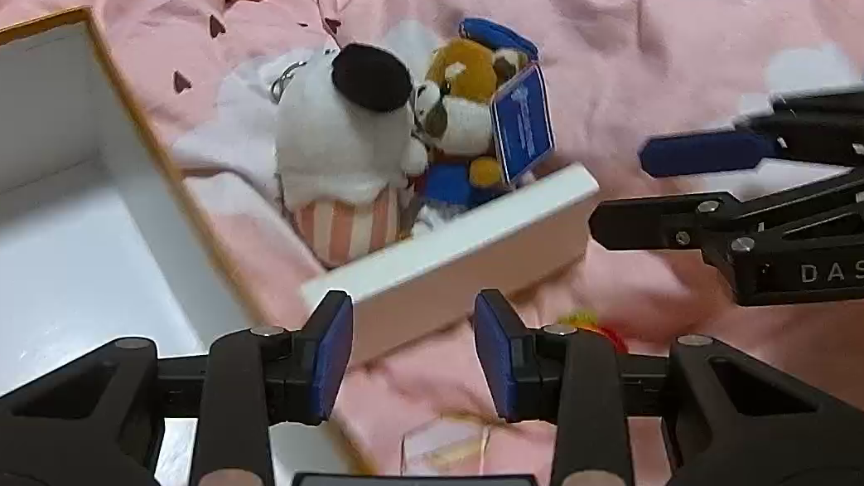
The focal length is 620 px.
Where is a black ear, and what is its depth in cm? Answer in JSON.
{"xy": [372, 77], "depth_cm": 28.8}
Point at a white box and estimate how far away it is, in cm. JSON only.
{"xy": [13, 223], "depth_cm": 29.3}
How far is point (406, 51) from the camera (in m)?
0.366
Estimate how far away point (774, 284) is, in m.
0.145
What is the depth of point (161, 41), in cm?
34.1
